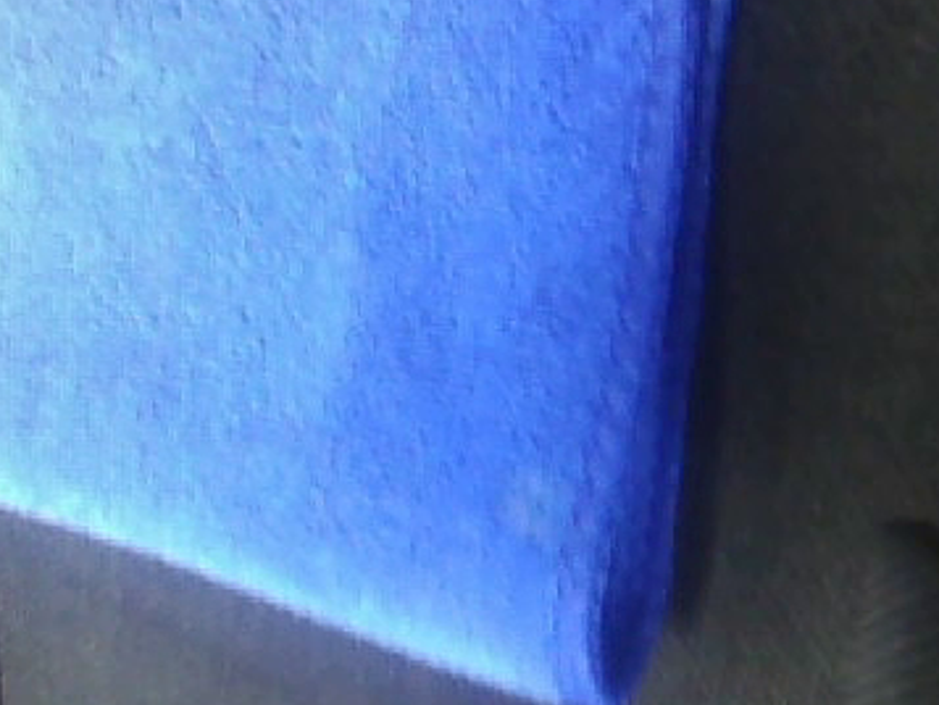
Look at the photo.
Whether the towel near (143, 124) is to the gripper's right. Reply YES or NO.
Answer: NO
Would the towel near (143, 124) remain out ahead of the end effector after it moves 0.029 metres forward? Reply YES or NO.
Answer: YES
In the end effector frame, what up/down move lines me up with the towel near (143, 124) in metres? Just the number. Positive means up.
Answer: 0.034
